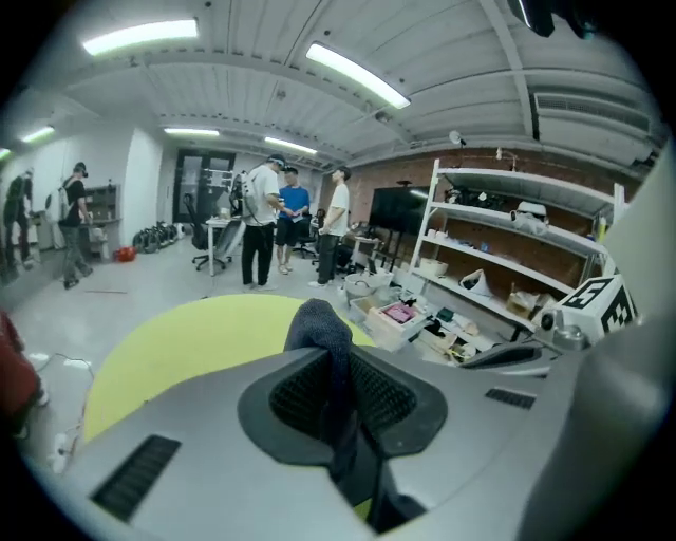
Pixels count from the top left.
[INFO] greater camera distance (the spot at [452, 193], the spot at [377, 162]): The spot at [377, 162]
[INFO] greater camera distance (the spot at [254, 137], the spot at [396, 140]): The spot at [254, 137]
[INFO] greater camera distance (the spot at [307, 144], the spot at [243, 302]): The spot at [307, 144]
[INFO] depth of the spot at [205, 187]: 4.0m
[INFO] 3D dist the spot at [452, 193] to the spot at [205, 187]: 6.4m
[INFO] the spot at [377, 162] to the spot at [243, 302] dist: 4.4m
